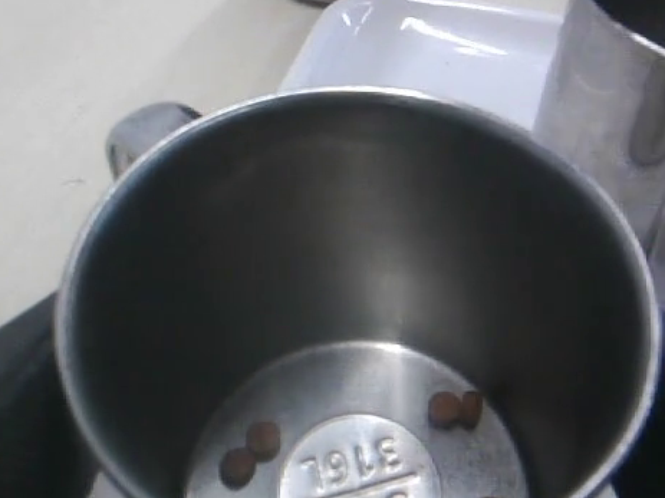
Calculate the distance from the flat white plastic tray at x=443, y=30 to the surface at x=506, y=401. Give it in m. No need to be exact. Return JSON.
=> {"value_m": 0.19}
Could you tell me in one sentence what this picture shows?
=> It looks down into a metal mug with a few small brown pellets on its stamped base, with a white tray and another metal container behind it.
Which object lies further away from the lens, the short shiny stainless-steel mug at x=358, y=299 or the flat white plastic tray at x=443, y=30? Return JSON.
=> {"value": "flat white plastic tray"}
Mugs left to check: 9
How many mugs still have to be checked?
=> 9 mugs
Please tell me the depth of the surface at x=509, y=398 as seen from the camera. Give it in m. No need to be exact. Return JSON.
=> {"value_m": 0.12}
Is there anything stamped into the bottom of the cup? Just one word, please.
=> Yes
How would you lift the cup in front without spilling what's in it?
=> By the handle, keeping it upright
